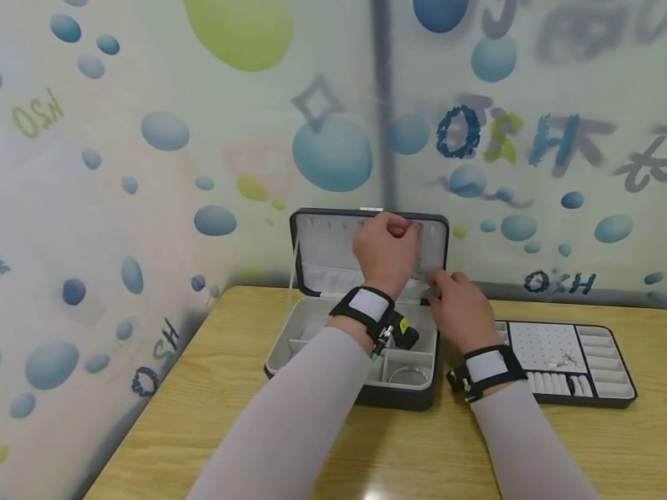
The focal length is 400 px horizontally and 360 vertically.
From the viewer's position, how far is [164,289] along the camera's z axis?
0.679 meters

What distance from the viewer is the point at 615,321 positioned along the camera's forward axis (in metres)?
0.603

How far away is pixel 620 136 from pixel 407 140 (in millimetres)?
295

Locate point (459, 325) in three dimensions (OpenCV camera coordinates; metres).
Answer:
(0.167, 0.111, 0.509)

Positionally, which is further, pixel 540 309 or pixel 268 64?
pixel 540 309

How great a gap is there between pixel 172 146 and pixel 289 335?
1.153 feet

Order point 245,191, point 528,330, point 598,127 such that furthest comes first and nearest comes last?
point 245,191, point 528,330, point 598,127

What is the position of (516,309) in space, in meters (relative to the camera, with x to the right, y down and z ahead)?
(0.321, 0.116, 0.660)

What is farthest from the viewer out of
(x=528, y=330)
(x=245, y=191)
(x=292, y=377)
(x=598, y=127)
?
(x=245, y=191)

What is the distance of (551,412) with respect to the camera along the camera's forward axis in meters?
0.506

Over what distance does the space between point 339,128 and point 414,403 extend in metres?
0.447

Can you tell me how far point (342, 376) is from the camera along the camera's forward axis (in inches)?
16.48

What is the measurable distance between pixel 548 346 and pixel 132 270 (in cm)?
62.1

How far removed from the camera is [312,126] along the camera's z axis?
0.582m

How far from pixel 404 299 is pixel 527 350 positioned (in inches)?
8.29

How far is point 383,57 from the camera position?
50.2 centimetres

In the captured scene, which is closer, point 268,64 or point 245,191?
point 268,64

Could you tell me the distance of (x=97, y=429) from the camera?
1.815 feet

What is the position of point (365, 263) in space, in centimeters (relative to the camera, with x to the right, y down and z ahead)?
(4.3, 2.0, 52.8)

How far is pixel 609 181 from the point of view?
0.544m

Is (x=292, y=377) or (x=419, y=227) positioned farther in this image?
(x=419, y=227)

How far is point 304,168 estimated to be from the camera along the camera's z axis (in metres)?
0.627

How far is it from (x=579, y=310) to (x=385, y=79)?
0.517 meters
